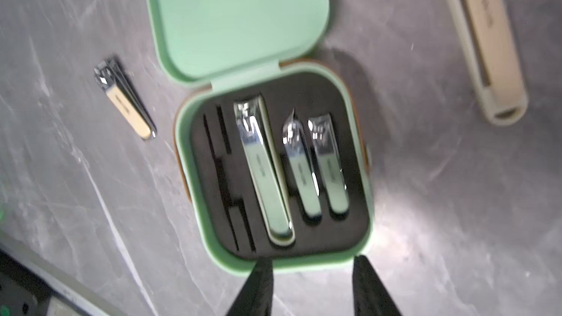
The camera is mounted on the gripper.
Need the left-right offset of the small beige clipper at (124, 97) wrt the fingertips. Looks like 12.0 centimeters left.
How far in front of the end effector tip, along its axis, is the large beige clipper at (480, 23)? I'd say 6.6 centimeters.
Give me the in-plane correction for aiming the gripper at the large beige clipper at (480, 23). Approximately 8.5 centimeters right and 7.6 centimeters up.
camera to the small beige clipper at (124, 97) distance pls About 17.2 centimeters from the camera.
